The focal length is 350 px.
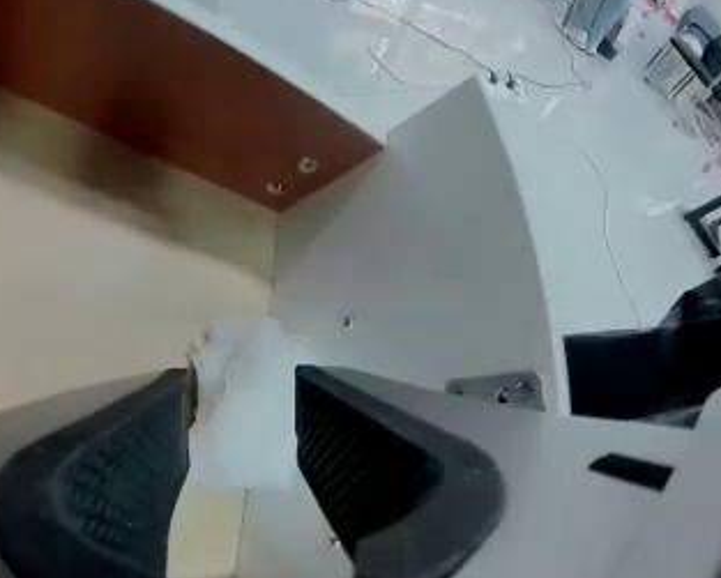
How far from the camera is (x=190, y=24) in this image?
98 mm

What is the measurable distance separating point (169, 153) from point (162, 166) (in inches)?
0.44

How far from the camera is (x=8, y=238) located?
10.6 centimetres

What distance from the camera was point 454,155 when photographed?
0.16m

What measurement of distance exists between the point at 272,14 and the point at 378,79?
0.46 m

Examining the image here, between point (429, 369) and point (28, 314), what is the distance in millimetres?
181

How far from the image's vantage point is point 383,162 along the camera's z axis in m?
0.18

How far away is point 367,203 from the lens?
0.19 meters

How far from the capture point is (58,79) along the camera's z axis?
3.96 inches

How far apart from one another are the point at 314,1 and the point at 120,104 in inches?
54.80

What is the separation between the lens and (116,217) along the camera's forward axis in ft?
0.49

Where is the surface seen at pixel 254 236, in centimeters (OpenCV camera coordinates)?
(-6.7, -3.3, 21.6)

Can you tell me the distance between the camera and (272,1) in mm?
981

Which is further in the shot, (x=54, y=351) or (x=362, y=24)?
(x=362, y=24)

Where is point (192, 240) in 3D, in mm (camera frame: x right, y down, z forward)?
(-95, -25, 182)

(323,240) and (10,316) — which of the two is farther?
(323,240)

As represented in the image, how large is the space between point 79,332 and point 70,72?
12.9 centimetres

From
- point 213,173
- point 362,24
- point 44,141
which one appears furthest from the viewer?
point 362,24

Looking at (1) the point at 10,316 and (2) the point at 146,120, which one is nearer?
(1) the point at 10,316

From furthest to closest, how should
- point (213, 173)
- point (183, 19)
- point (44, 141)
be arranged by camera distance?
point (213, 173), point (44, 141), point (183, 19)

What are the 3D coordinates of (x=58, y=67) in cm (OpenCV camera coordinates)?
(-13.3, -9.8, 9.5)

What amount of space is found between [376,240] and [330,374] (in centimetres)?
9.5

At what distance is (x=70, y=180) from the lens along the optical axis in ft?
0.42
